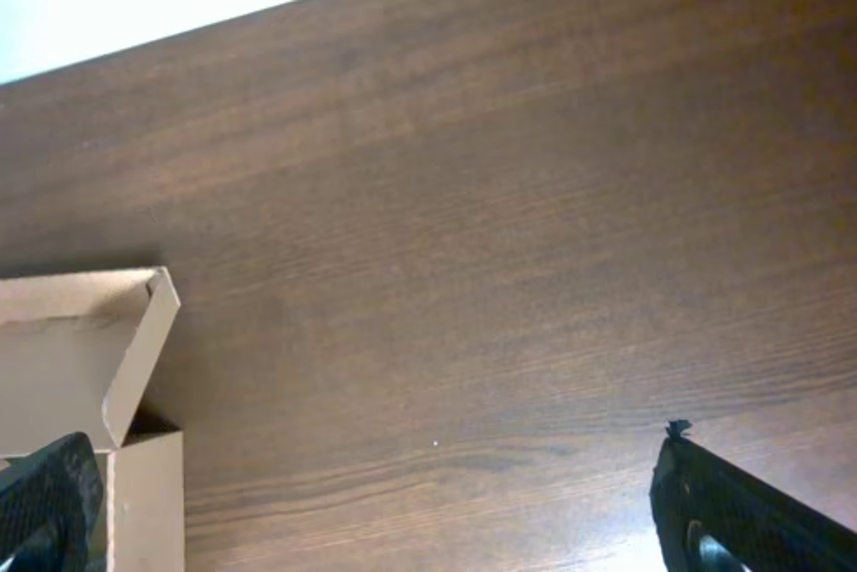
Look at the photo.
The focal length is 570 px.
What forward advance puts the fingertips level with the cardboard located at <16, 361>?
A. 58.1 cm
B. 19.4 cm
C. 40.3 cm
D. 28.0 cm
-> D
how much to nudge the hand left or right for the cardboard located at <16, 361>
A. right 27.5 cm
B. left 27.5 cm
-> B
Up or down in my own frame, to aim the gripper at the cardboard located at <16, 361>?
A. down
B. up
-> A
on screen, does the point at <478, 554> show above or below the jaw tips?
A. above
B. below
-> B
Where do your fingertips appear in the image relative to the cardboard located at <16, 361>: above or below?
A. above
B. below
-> B
